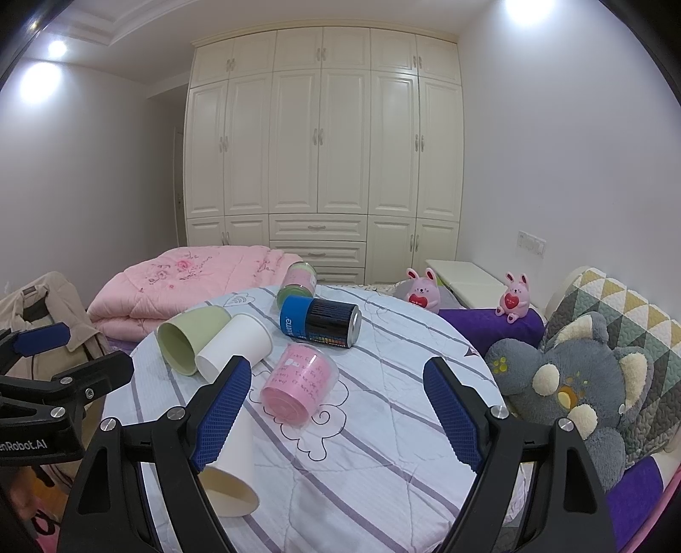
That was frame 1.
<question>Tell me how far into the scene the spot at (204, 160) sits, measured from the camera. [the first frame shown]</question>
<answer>6.0ft</answer>
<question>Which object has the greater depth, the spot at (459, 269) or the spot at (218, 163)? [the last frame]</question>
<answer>the spot at (218, 163)</answer>
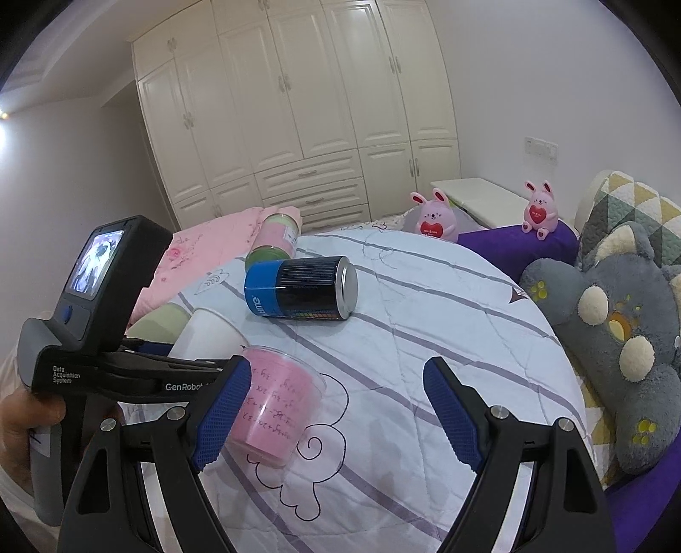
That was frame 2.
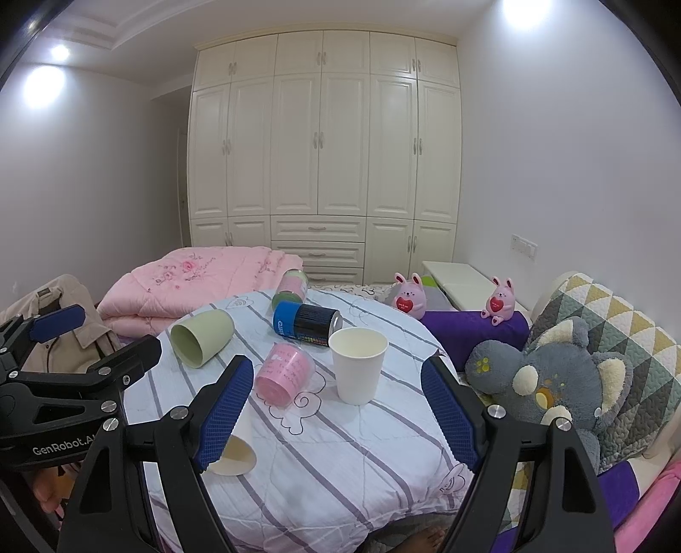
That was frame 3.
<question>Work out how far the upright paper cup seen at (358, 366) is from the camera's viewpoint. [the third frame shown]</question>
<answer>0.9ft</answer>
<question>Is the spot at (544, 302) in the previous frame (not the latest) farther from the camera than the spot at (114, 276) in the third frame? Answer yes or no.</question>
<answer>no</answer>
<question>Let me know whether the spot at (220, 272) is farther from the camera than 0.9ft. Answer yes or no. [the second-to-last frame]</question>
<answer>yes</answer>
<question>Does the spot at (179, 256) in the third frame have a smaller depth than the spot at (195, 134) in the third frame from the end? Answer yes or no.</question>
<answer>yes</answer>
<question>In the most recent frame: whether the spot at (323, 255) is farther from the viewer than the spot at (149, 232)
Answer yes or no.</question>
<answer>no</answer>
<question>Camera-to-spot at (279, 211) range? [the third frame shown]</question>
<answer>6.7ft</answer>
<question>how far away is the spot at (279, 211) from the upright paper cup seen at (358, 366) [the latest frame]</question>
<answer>6.5ft</answer>
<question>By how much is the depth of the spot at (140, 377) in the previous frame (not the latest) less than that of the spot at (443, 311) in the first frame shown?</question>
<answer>2.2ft</answer>
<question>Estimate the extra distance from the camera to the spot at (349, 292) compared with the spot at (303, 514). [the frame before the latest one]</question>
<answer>0.5ft</answer>
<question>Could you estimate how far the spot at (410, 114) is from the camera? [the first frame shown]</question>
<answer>5.5ft</answer>
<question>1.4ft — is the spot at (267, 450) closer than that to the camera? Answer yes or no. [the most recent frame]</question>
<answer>yes</answer>
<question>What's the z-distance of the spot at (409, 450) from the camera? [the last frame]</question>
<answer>0.8ft</answer>
